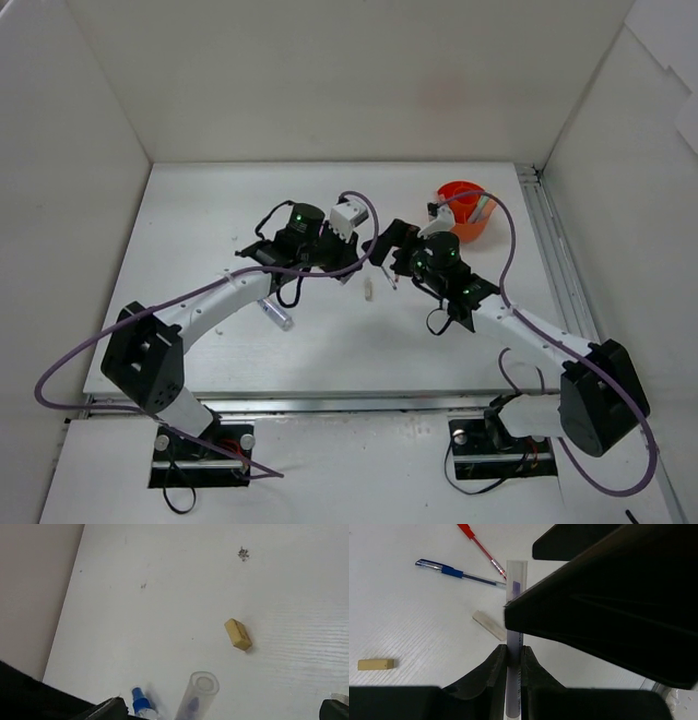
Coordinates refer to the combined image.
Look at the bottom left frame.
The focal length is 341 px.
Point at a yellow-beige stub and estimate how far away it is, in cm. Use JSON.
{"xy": [238, 634], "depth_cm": 36.8}
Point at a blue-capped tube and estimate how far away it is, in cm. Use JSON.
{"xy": [142, 703], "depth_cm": 44.6}
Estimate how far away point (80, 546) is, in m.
0.750
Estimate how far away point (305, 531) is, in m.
0.368
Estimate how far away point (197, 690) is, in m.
0.161
